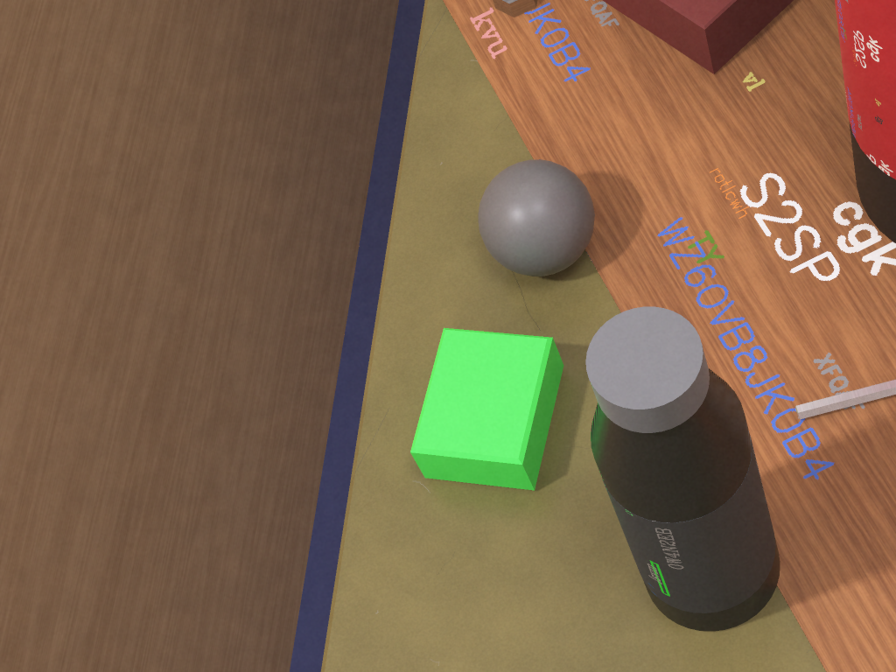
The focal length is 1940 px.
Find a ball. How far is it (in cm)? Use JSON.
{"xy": [536, 218], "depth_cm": 64.4}
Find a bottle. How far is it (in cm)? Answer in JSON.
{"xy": [681, 471], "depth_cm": 51.0}
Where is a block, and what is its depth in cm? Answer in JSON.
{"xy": [488, 409], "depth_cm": 63.0}
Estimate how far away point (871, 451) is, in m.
0.612
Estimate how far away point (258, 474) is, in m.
1.478
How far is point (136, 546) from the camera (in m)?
1.264
